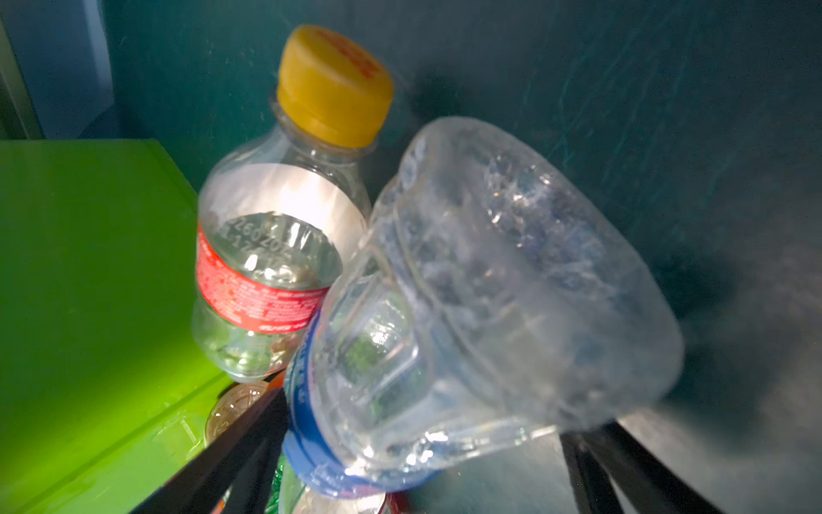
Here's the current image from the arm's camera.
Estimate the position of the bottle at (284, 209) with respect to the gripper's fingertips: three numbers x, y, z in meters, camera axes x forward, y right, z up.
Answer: (-0.003, -0.039, 0.058)
